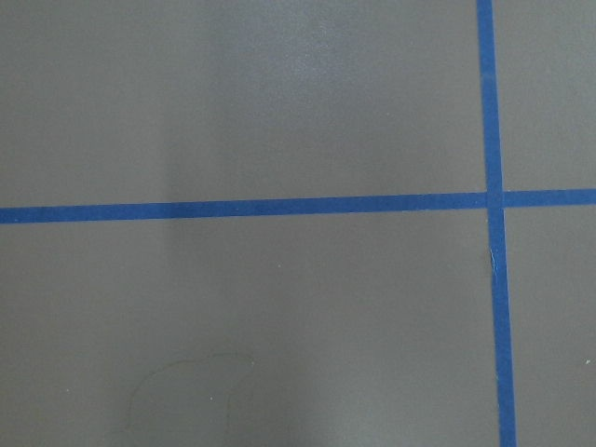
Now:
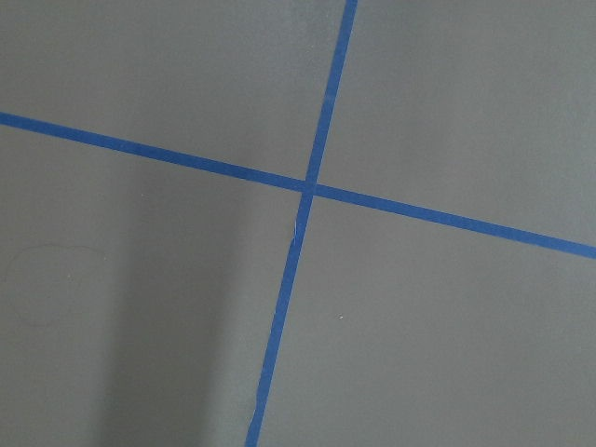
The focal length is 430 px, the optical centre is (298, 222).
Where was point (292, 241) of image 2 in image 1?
[493, 276]
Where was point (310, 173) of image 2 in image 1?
[491, 180]
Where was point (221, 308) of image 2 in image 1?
[423, 392]
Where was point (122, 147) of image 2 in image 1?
[238, 211]
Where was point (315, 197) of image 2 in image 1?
[506, 210]
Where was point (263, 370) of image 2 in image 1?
out of view
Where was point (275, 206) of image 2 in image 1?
[457, 235]
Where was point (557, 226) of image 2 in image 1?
out of view
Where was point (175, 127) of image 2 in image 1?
[299, 166]
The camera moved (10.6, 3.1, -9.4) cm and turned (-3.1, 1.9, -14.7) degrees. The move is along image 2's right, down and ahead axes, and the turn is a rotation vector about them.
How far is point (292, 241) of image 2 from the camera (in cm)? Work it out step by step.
In image 1: (493, 276)
Lens distortion: small
Without the rotation = (493, 276) rotated by (3.1, -1.9, 14.7) degrees = (458, 297)
Parallax in x = 458 - 292 = 166 px
Pixels from centre = 458 - 298 = 160 px
Depth = (focal length · move right - pixels from centre · move ahead) / parallax = (430 · 10.6 - 160 · (-9.4)) / 166 = (4558 - (-1504)) / 166 = 6062 / 166 = 36.5 cm
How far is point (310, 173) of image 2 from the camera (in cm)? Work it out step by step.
In image 1: (491, 180)
Lens distortion: small
Without the rotation = (491, 180) rotated by (3.1, -1.9, 14.7) degrees = (482, 206)
Parallax in x = 482 - 310 = 172 px
Pixels from centre = 482 - 298 = 184 px
Depth = (focal length · move right - pixels from centre · move ahead) / parallax = (430 · 10.6 - 184 · (-9.4)) / 172 = (4558 - (-1729.6)) / 172 = 6287.6 / 172 = 36.6 cm
